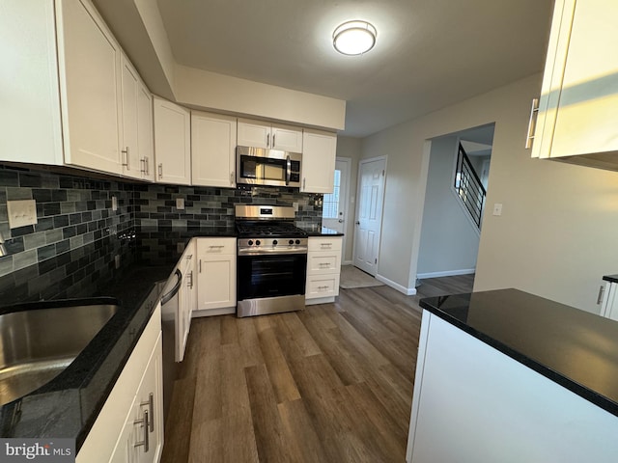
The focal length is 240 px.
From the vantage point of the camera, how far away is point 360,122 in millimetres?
3770

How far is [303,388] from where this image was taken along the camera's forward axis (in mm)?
1757

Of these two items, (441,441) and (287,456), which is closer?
(441,441)

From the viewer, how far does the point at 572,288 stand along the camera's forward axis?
1.94 m

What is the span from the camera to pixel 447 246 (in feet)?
15.0

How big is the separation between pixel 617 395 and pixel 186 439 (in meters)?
1.77

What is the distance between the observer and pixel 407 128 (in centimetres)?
364

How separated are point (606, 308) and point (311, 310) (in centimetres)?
239

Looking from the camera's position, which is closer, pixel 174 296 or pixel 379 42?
pixel 174 296

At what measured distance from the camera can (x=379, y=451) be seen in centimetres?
134

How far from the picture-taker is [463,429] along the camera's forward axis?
3.06 feet

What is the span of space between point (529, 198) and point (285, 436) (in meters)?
2.71

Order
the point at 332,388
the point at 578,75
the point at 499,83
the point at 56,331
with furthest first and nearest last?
the point at 499,83 → the point at 332,388 → the point at 56,331 → the point at 578,75

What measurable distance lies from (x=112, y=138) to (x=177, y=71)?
142 centimetres

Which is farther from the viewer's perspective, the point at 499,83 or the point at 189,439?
the point at 499,83

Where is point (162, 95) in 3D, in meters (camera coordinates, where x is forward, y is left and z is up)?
(2.29, 1.37, 1.27)

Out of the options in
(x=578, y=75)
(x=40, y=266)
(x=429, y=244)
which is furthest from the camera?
(x=429, y=244)

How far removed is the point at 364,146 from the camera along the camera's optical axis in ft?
15.5

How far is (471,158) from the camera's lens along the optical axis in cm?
584

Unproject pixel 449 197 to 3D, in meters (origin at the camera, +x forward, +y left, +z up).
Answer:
(4.36, -2.50, 0.61)

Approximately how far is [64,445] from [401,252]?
376cm

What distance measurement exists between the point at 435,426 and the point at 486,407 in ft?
0.99

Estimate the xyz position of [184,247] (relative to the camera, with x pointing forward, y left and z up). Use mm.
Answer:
(1974, 1000, -128)
